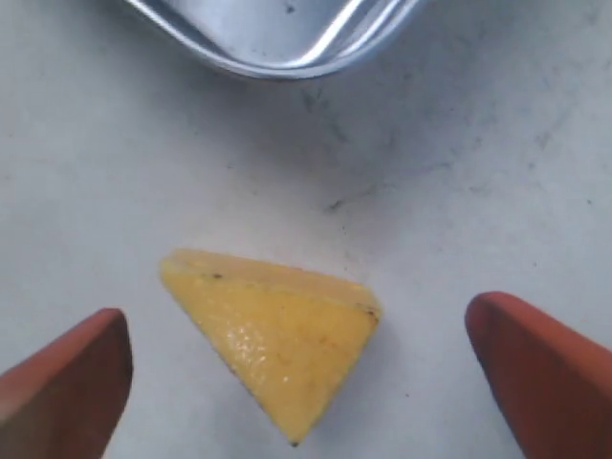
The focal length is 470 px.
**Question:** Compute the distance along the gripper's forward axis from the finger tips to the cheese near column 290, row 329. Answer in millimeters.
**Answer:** 9 mm.

